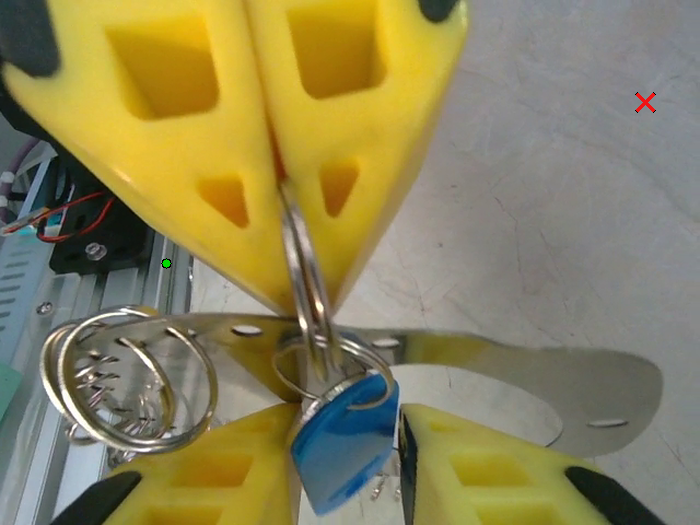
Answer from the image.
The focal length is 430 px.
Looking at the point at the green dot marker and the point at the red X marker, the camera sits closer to the point at the green dot marker.
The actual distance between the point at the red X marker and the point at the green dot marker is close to 430 millimeters.
